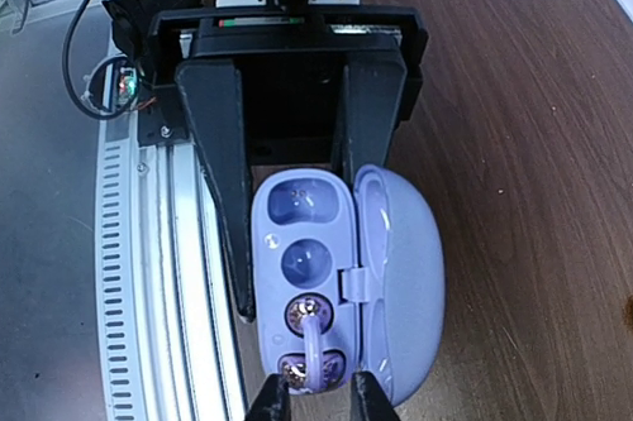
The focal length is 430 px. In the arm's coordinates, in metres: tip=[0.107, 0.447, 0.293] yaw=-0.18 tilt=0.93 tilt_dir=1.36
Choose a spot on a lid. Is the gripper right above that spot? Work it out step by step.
Lid: pixel (399, 282)
Spot straight below the gripper: (319, 392)
Gap right in the image ~ 0.017 m
Gap up in the image ~ 0.023 m
Image right, in the arm's axes = (cos(yaw), sin(yaw)) = (cos(-0.18), sin(-0.18)) = (0.984, -0.179)
Image up, in the arm's axes = (-sin(yaw), cos(yaw)) = (0.179, 0.984)
Move = gap right * image right + gap up * image up = 0.017 * (0.984, -0.179) + 0.023 * (0.179, 0.984) = (0.021, 0.020) m
New position = tip + move = (0.107, 0.447) + (0.021, 0.020) = (0.128, 0.467) m
Distance to move = sqrt(0.021**2 + 0.020**2) = 0.029 m
Lined up (within 0.02 m)? 0.029 >= 0.02, so no
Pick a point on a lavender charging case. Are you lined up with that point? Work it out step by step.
Lavender charging case: pixel (362, 254)
Spot straight below the gripper: (319, 392)
Gap right in the image ~ 0.011 m
Gap up in the image ~ 0.035 m
Image right, in the arm's axes = (cos(yaw), sin(yaw)) = (cos(-0.18), sin(-0.18)) = (0.984, -0.179)
Image up, in the arm's axes = (-sin(yaw), cos(yaw)) = (0.179, 0.984)
Move = gap right * image right + gap up * image up = 0.011 * (0.984, -0.179) + 0.035 * (0.179, 0.984) = (0.017, 0.032) m
New position = tip + move = (0.107, 0.447) + (0.017, 0.032) = (0.124, 0.479) m
Distance to move = sqrt(0.017**2 + 0.032**2) = 0.036 m
Lined up (within 0.02 m)? 0.036 >= 0.02, so no
